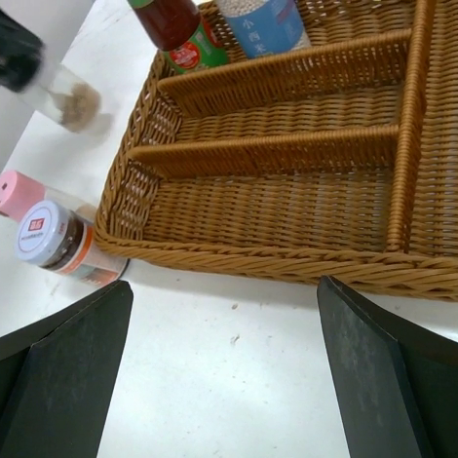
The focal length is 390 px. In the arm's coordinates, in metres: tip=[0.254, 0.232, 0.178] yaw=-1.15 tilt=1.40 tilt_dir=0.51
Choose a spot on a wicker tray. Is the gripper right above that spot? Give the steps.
Wicker tray: pixel (279, 211)
Where the gripper would land: (337, 355)
Offset right in the image ≈ -0.031 m
Offset up in the image ≈ 0.124 m
Image right, in the arm's axes = (cos(yaw), sin(yaw)) = (cos(-1.15), sin(-1.15)) = (0.408, -0.913)
Image up, in the arm's axes = (-sin(yaw), cos(yaw)) = (0.913, 0.408)
Move = offset right × image right + offset up × image up = -0.031 × (0.408, -0.913) + 0.124 × (0.913, 0.408) = (0.101, 0.079) m
New position = tip + move = (0.254, 0.232) + (0.101, 0.079) = (0.355, 0.311) m
Distance to move = √(0.101² + 0.079²) = 0.128 m
Lined up (within 0.02 m)? 0.128 ≥ 0.02, so no
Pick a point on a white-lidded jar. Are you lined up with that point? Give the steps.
White-lidded jar: pixel (54, 238)
Where the gripper would land: (337, 355)
Offset right in the image ≈ -0.210 m
Offset up in the image ≈ 0.107 m
Image right, in the arm's axes = (cos(yaw), sin(yaw)) = (cos(-1.15), sin(-1.15)) = (0.408, -0.913)
Image up, in the arm's axes = (-sin(yaw), cos(yaw)) = (0.913, 0.408)
Move = offset right × image right + offset up × image up = -0.210 × (0.408, -0.913) + 0.107 × (0.913, 0.408) = (0.012, 0.235) m
New position = tip + move = (0.254, 0.232) + (0.012, 0.235) = (0.266, 0.467) m
Distance to move = √(0.012² + 0.235²) = 0.235 m
Lined up (within 0.02 m)? 0.235 ≥ 0.02, so no
